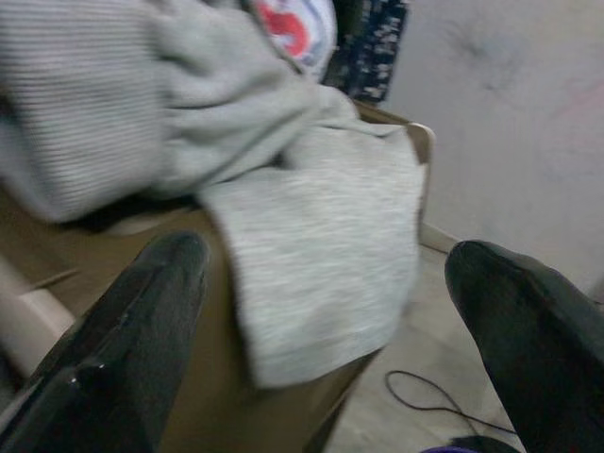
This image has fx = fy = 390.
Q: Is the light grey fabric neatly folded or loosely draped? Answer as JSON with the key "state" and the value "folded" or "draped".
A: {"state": "draped"}
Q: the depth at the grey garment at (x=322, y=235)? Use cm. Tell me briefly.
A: Maybe 19.5 cm.
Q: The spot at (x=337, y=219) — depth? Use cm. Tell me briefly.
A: Roughly 20.3 cm from the viewpoint.
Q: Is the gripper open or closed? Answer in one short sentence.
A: The gripper is open.
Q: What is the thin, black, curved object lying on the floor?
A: A cable
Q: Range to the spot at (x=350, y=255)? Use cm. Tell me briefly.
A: Looks like 20.2 cm.
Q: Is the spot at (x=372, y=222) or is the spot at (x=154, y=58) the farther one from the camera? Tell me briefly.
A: I think the spot at (x=372, y=222).
